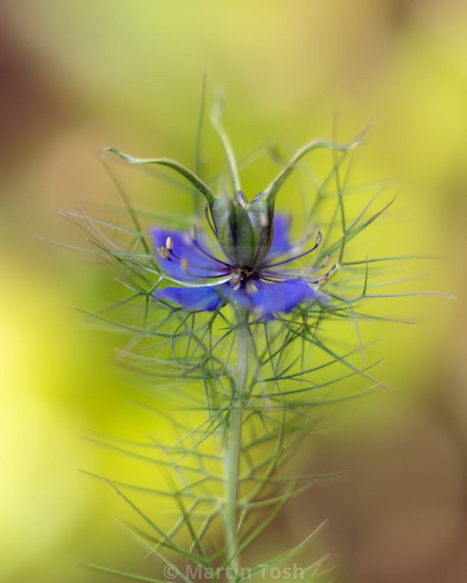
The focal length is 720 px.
Input: What is the length of the stamen at column 302, row 254 at its widest or tallest, whichever is longer?
Output: 0.012 metres
Input: The nigella flower at column 238, row 246: how wide?
Output: 0.041 metres
Input: The stamen at column 302, row 254 to the nigella flower at column 238, row 246, how far?
Output: 0.014 metres
Input: Can you estimate how wide the green seed pod at column 243, row 230 actually is?
Output: 0.011 metres
Input: open gripper how much for the blue petal at column 187, row 253?
Output: 0.010 metres
